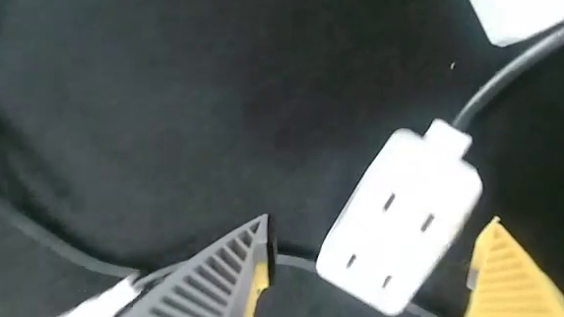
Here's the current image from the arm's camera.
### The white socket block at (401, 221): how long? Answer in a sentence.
I'd put the white socket block at (401, 221) at 0.057 meters.

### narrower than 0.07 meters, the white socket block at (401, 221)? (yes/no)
Yes

